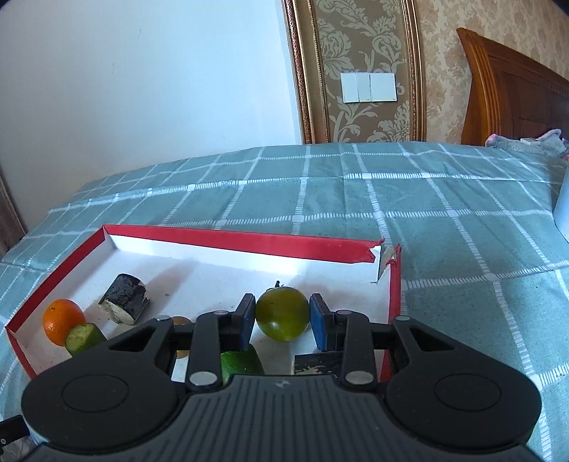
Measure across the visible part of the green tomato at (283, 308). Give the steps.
True size ≈ 3.0 cm
Edges: (272, 339), (292, 287)
Apparent size = sqrt((292 - 272)^2 + (339 - 287)^2) = 56 px
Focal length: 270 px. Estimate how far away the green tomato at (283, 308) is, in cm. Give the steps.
Distance from the camera = focal length * true size / apparent size = 270 * 3.0 / 56 = 14.5 cm
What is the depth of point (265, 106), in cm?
73.0
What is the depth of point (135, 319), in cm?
18.1
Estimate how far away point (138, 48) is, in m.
0.558
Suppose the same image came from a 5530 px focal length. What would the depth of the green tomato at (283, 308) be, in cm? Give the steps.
Distance from the camera = focal length * true size / apparent size = 5530 * 3.0 / 56 = 296.2 cm
